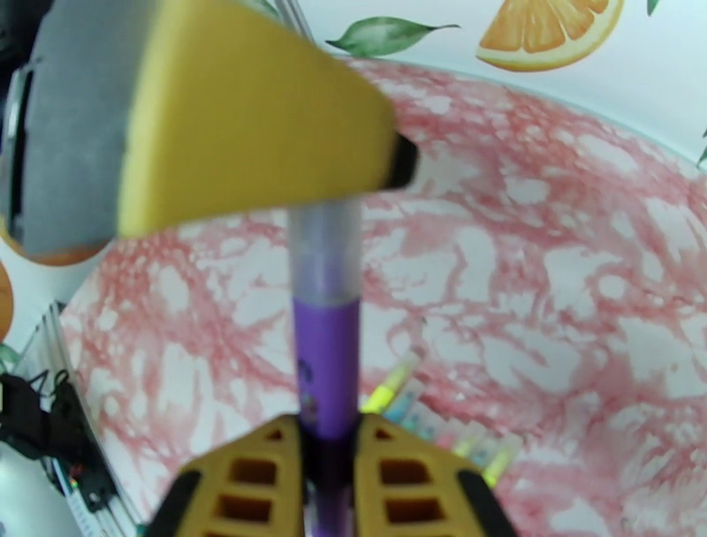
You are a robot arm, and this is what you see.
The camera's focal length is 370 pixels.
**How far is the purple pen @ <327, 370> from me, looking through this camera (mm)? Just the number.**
73

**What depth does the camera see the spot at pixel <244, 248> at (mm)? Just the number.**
418

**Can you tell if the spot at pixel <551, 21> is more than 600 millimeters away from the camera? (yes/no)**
no

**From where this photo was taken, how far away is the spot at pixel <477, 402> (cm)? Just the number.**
25.0

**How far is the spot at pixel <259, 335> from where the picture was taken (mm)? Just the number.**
349

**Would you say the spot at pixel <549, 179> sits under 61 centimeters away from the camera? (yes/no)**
yes

